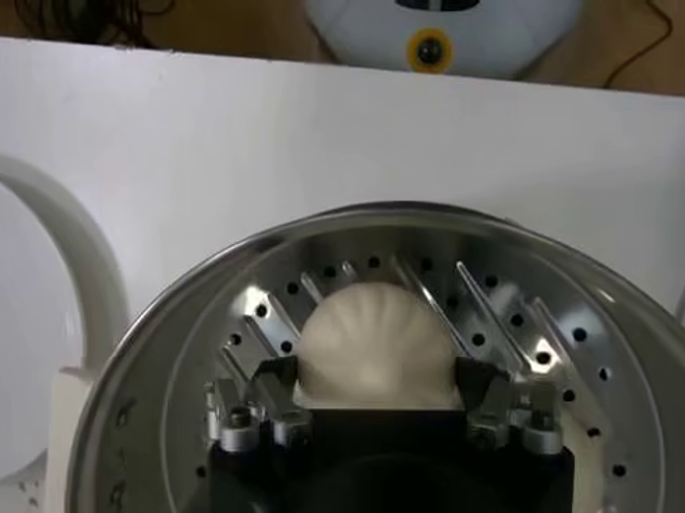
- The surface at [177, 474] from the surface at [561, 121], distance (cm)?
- I get 37.6 cm.
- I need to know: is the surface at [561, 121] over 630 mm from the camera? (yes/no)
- no
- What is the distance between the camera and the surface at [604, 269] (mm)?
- Roughly 164 mm.
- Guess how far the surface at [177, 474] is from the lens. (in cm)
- Around 27.2 cm.
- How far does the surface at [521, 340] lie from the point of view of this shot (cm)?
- It's about 24.2 cm away.
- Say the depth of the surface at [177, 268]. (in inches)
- Close to 16.6 in.
